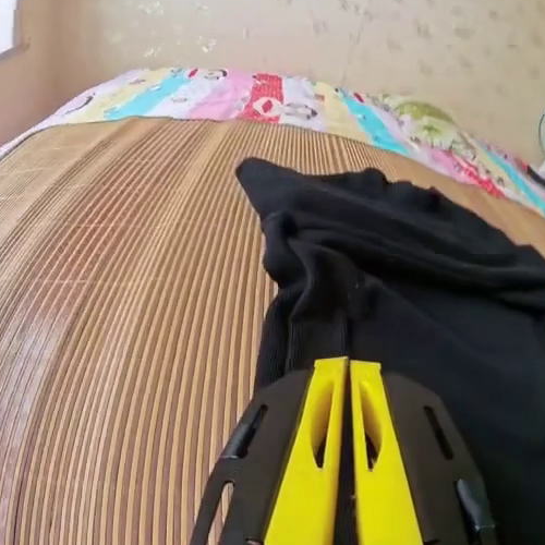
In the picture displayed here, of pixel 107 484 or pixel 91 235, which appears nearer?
pixel 107 484

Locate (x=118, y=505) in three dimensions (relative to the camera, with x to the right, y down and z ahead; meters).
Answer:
(-0.114, 0.139, 0.156)

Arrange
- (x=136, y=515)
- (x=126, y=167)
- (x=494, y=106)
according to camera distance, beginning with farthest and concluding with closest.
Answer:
(x=494, y=106)
(x=126, y=167)
(x=136, y=515)

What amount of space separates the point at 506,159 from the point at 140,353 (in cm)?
178.5

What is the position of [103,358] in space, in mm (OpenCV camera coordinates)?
(-149, 62, 245)

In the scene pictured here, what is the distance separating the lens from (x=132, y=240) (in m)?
0.375

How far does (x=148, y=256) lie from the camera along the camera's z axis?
350 mm

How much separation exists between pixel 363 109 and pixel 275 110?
0.464 meters

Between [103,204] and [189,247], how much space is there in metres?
0.191

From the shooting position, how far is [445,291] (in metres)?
0.346

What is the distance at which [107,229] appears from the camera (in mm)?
390

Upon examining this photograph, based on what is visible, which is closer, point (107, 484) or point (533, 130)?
point (107, 484)

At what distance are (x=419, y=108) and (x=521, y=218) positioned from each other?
29.92 inches

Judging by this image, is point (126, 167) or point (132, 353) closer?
point (132, 353)

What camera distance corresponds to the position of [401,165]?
2.349ft

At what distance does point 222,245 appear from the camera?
0.369m

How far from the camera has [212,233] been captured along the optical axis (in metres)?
0.385

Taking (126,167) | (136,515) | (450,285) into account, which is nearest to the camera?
(136,515)

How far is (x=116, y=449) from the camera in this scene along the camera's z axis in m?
0.186

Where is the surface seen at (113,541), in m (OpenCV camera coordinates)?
(-0.116, 0.154, 0.138)

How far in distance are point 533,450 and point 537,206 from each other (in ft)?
3.482

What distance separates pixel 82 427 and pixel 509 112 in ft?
6.696

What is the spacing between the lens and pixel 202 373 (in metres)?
0.238
